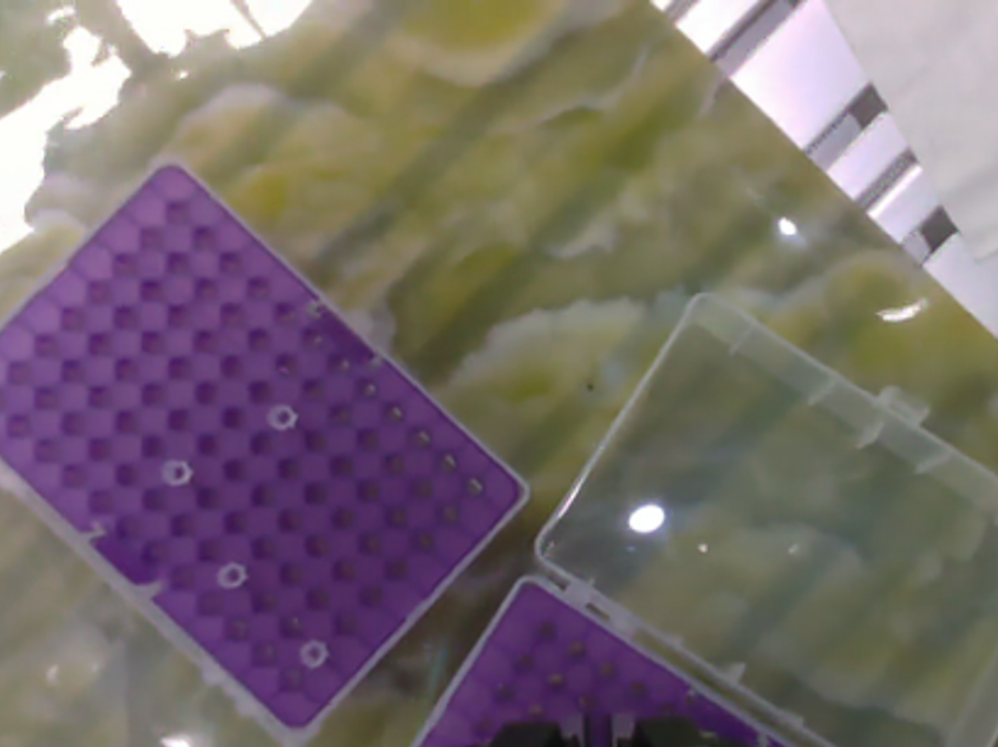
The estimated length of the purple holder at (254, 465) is 4.7 inches.
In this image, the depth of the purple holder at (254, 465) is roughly 10.5 inches.
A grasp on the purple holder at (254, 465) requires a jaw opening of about 3.1 inches.
